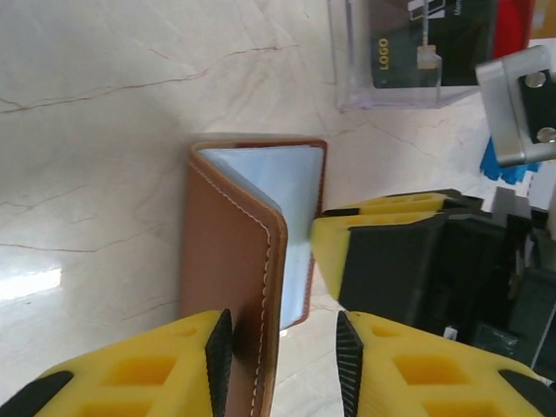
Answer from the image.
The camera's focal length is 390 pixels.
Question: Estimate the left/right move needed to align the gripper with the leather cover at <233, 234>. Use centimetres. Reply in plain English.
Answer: I need to move sideways to line up with the leather cover at <233, 234>, and the move is 1.4 centimetres to the left.

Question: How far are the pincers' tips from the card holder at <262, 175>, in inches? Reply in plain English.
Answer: The card holder at <262, 175> sits 3.4 inches from the gripper's fingertips.

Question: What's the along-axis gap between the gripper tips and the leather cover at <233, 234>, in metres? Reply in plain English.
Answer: Looking down the gripper's axis, the fingertips are behind the leather cover at <233, 234> by 0.023 metres.

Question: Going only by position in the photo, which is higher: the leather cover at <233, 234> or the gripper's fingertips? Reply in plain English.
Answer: The leather cover at <233, 234> is higher in the photo.

